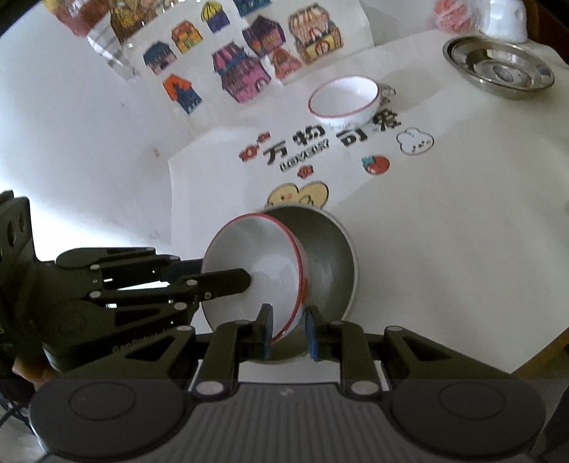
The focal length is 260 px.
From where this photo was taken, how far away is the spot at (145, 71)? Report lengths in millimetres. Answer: 304 millimetres
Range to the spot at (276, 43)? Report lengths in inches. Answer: 13.0 inches
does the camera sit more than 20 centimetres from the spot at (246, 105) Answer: yes
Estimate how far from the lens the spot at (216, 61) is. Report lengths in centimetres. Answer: 33.2 centimetres
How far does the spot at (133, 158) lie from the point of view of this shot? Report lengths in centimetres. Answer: 42.8 centimetres
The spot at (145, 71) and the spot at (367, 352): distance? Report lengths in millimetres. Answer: 464 millimetres
